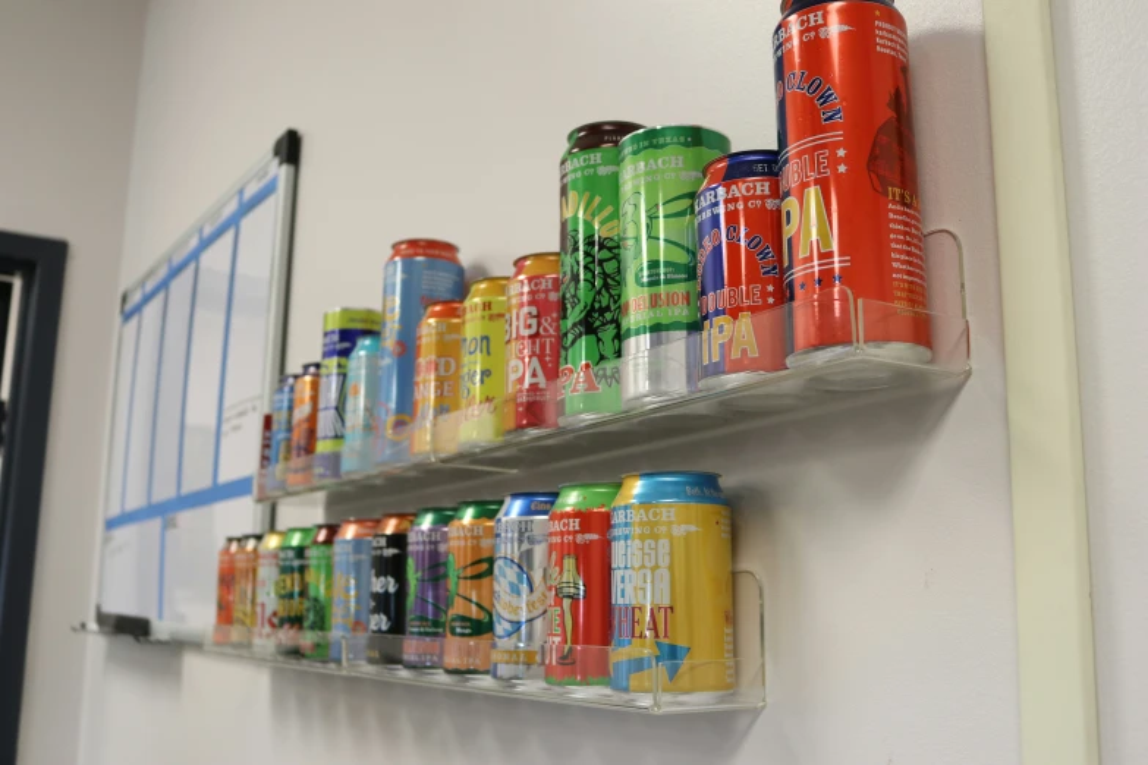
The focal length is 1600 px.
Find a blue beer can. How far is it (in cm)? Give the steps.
Position in the image: (400, 327)
Endpoints: (383, 459), (427, 239)
Span in pixels = √((427 − 383)² + (459 − 239)²) = 224 px
Physical span ≈ 17.3 cm
Distance from the camera = focal length × physical span ÷ span in pixels = 1600 × 17.3 ÷ 224 = 123.6 cm
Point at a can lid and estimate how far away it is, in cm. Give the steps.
Position in the image: (600, 134)
Endpoints: (566, 142), (641, 125)
Span in pixels = √((641 − 566)² + (142 − 125)²) = 77 px
Physical span ≈ 4.9 cm
Distance from the camera = focal length × physical span ÷ span in pixels = 1600 × 4.9 ÷ 77 = 101.8 cm
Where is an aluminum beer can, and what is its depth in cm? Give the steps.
Position in the image: (591, 274)
Endpoints: (588, 418), (597, 122)
Span in pixels = √((597 − 588)² + (418 − 122)²) = 296 px
Physical span ≈ 18.6 cm
Distance from the camera = focal length × physical span ÷ span in pixels = 1600 × 18.6 ÷ 296 = 100.5 cm
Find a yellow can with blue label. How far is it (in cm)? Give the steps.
Position in the image: (672, 586)
Endpoints: (669, 475), (672, 692)
Span in pixels = √((672 − 669)² + (692 − 475)²) = 217 px
Physical span ≈ 12.6 cm
Distance from the camera = focal length × physical span ÷ span in pixels = 1600 × 12.6 ÷ 217 = 92.9 cm
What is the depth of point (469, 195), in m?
1.335
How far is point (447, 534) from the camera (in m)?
1.120
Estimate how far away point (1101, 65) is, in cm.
84.2
